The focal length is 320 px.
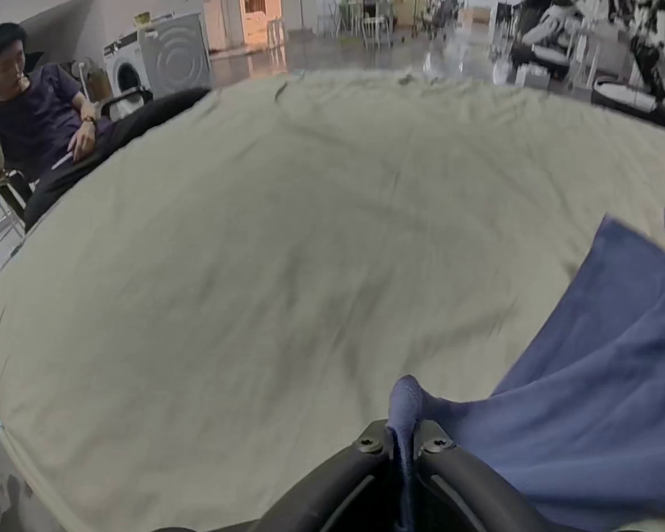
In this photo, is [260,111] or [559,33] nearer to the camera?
[260,111]

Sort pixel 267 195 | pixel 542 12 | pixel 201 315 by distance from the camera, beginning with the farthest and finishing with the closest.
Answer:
1. pixel 542 12
2. pixel 267 195
3. pixel 201 315

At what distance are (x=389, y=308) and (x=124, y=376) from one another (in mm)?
241

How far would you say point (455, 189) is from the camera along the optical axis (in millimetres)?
364

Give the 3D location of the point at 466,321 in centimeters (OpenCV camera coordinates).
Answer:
(10.4, 4.4, 23.5)

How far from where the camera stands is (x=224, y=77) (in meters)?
3.956

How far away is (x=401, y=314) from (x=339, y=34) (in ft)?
22.441

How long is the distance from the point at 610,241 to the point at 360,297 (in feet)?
0.931

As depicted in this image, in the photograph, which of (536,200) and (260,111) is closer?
(536,200)

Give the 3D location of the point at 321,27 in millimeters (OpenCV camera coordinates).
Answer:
(-469, -4781, 5462)

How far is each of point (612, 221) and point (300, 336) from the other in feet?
1.239

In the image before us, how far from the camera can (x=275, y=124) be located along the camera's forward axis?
588mm

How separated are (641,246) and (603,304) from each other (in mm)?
130

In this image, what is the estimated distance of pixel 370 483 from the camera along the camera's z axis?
0.072 metres

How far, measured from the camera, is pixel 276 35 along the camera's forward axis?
532.2 centimetres

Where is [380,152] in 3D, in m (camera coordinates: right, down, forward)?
(0.065, -0.166, 0.451)

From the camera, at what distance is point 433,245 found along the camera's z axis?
300mm

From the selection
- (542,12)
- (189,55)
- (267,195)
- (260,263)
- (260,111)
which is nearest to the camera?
(260,263)

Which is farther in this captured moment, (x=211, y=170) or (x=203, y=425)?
(x=211, y=170)

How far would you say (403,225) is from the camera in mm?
326

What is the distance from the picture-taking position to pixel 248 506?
0.540 feet

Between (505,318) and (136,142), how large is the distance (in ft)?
2.841

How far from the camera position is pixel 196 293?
29.9 cm
